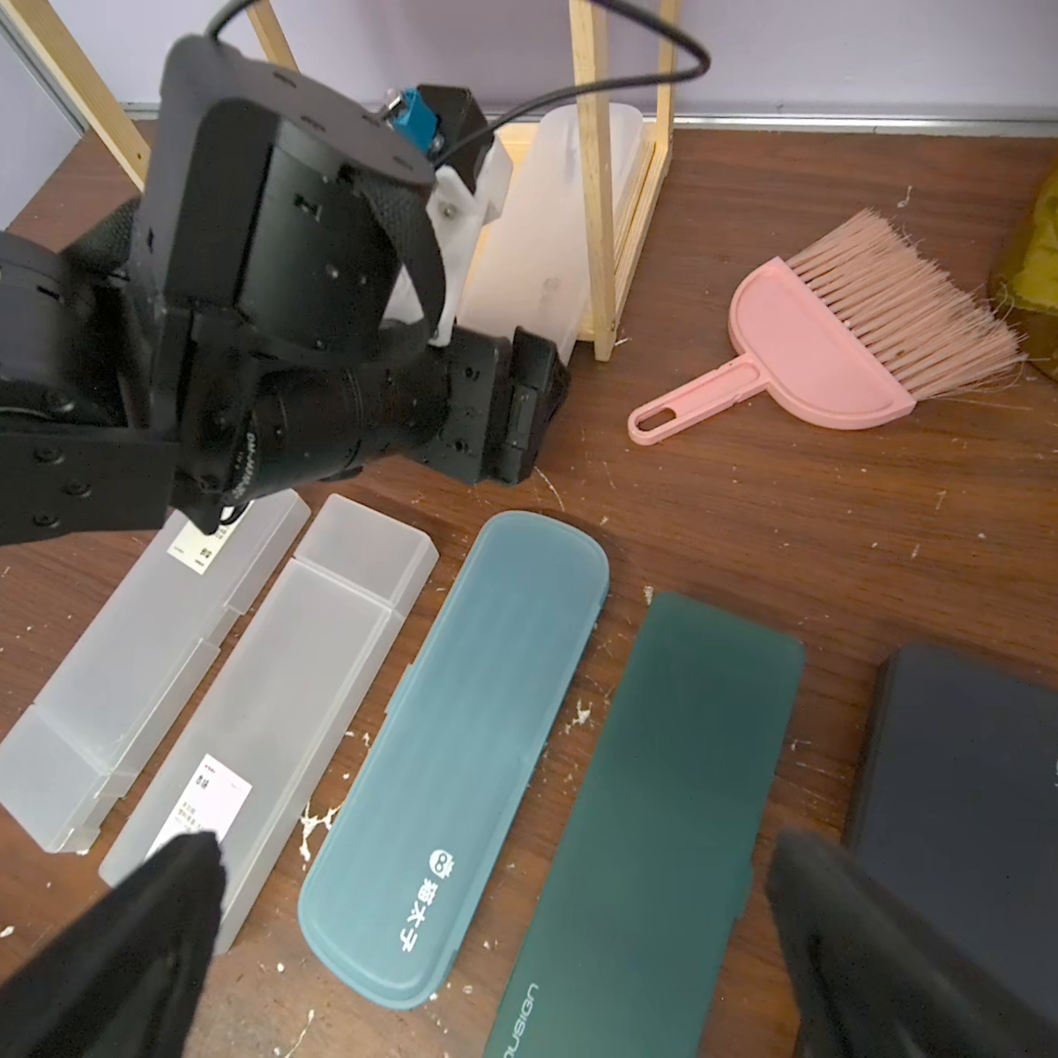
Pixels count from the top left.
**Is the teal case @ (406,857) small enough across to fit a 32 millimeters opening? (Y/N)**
N

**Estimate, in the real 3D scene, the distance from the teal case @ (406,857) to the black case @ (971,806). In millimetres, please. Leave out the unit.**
228

